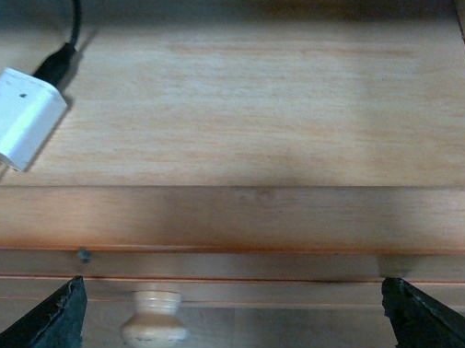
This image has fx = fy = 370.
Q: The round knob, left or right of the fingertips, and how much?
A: 0.021 m to the left
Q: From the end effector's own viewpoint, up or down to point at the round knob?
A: down
